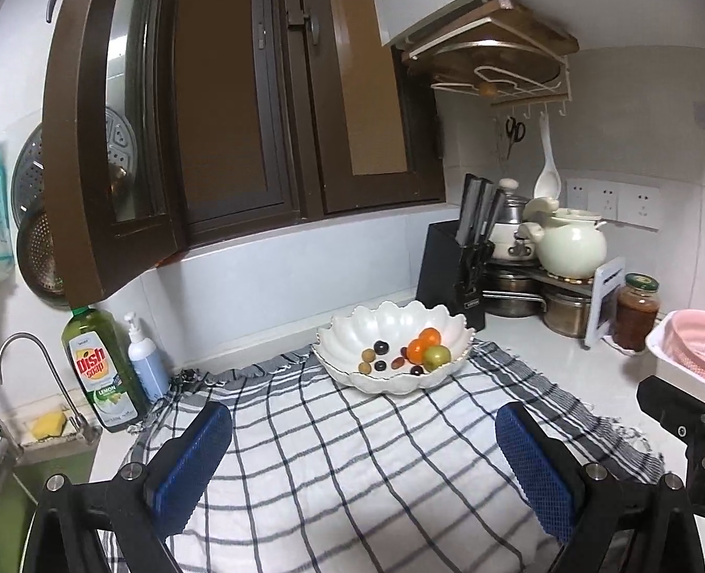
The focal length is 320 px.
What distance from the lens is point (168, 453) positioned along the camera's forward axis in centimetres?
7.2

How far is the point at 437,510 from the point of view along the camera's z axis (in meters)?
0.277

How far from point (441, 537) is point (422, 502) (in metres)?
0.054

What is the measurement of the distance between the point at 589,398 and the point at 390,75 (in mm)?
862

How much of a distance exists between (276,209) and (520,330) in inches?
24.91

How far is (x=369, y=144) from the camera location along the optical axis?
74.1cm

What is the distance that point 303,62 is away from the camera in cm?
60.4

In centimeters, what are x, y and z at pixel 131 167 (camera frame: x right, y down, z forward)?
(-38.5, -21.7, 43.6)

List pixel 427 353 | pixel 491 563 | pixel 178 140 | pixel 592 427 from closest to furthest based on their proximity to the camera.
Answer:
pixel 491 563
pixel 592 427
pixel 427 353
pixel 178 140

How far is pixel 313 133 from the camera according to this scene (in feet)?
2.178

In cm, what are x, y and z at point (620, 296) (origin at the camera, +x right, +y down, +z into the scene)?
(53.9, 0.7, 48.0)

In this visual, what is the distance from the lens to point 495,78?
0.476 metres

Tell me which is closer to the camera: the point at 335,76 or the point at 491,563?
the point at 491,563

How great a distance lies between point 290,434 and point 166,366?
0.332m

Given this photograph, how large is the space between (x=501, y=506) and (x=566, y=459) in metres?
0.293

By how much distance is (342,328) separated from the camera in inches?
25.28

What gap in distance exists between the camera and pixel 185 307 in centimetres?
57.0

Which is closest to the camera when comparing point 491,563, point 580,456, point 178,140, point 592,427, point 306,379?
point 491,563

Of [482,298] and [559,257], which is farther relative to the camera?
[482,298]

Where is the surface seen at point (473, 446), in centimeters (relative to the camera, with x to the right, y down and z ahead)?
(15.9, 20.7, 36.0)

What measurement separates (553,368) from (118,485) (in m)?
0.614

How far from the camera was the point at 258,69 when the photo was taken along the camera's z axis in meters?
0.636

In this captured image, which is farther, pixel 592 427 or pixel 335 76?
pixel 335 76
